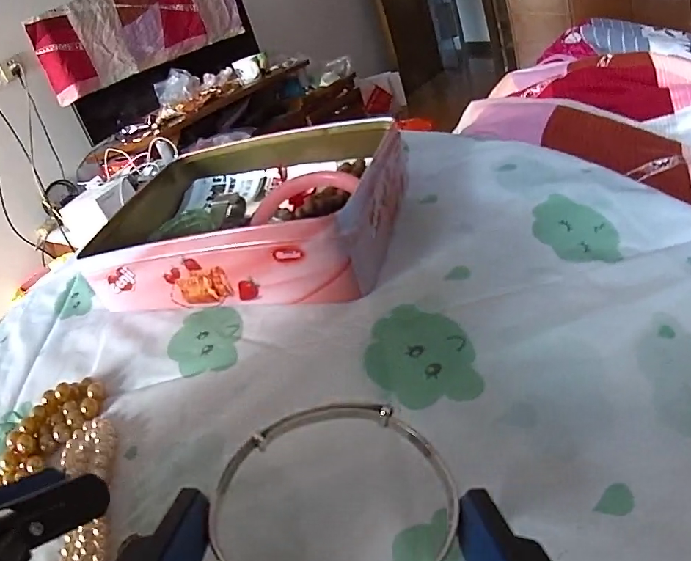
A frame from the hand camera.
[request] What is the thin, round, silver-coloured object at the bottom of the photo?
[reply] A bangle
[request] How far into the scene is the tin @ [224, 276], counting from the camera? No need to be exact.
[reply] About 23 centimetres
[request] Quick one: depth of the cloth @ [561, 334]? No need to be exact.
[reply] About 16 centimetres
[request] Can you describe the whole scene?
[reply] A gripper is positioned around a thin silver bangle on a white cloth printed with green smiling shapes and drops, with strings of shiny beads at the left and an open pink tin of odds and ends behind. Further back in the room are a cluttered wooden stand, some white cables, and patchwork fabric in red, pink and brown.
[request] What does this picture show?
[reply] It shows a silver bangle between the jaws of a gripper over a white cloth with green cartoon shapes, with beaded jewelry and an open pink tin nearby.
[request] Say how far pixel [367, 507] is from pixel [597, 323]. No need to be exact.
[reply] About 12 centimetres
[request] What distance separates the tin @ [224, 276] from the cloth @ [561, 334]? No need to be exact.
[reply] About 17 centimetres
